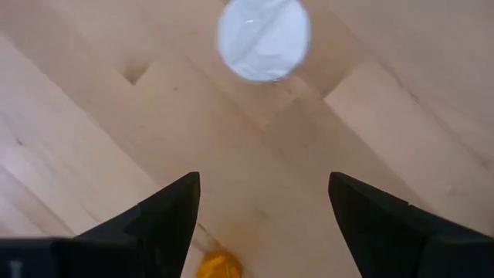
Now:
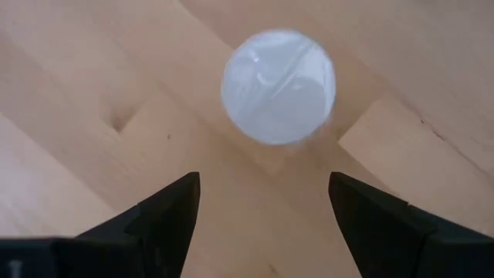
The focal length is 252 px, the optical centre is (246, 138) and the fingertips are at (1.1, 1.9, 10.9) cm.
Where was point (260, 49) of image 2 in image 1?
[246, 3]
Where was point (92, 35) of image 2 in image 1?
out of view
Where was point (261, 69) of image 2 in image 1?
[247, 19]
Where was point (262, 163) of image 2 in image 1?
[254, 117]
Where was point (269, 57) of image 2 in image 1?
[253, 8]
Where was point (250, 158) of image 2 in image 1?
[244, 112]
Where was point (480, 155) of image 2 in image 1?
[452, 119]
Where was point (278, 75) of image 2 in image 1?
[261, 23]
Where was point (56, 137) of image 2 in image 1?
[81, 88]
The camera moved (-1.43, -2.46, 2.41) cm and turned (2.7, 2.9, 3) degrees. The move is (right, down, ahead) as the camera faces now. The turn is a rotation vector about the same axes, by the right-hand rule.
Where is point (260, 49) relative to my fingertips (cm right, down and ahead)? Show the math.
Same point in image 1: (246, 3)
Lens distortion: small
Without the rotation = (246, 3) rotated by (-2.7, -2.9, -3) degrees = (227, 18)
Shift in x = 227 - 260 = -33 px
Pixels from centre = 227 - 246 = -19 px
Depth = (focal length * move right - pixels from centre * move ahead) / shift = (252 * (-1.43) - (-19) * 2.41) / (-33) = (-360.36 - (-45.79)) / (-33) = -314.57 / (-33) = 9.5 cm
Right of the camera = (x - centre x) * depth / focal length = (260 - 246) * 9.5 / 252 = 0.5 cm
Down from the camera = (y - centre y) * depth / focal length = (49 - 138) * 9.5 / 252 = -3.4 cm
From the fingertips = (right, down, depth) - fingertips = (0.5, -3.4, 9.5) - (1.1, 1.9, 10.9) = (-0.6, -5.3, -1.4) cm
Would closing now pinch that exact spot? no
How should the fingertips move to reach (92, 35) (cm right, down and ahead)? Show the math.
Same point in image 1: out of view, so can't triangulate
Estimated depth ~ 17.4 cm
Right of the camera ~ -10.8 cm
Down from the camera ~ -7.2 cm
From the fingertips = (right, down, depth) - fingertips = (-10.8, -7.2, 17.4) - (1.1, 1.9, 10.9) = (-11.9, -9.1, 6.5) cm
Would closing now pinch that exact spot? no
